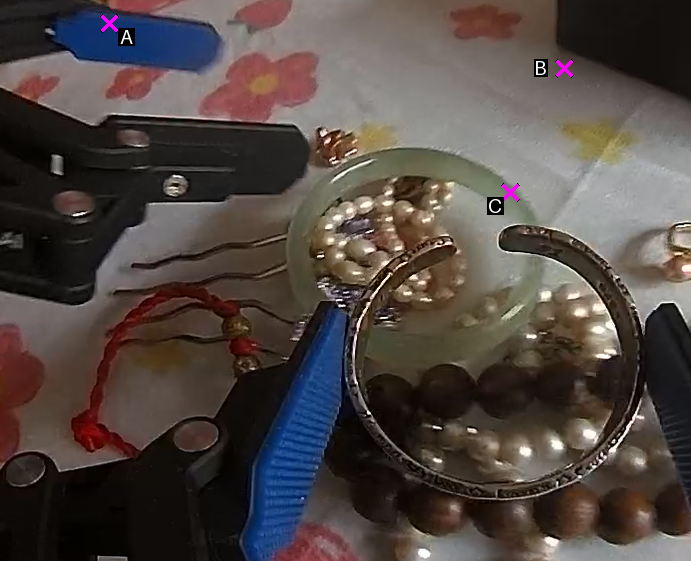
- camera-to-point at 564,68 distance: 9 inches
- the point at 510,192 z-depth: 7 inches
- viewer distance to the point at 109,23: 7 inches
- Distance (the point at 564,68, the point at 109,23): 7 inches
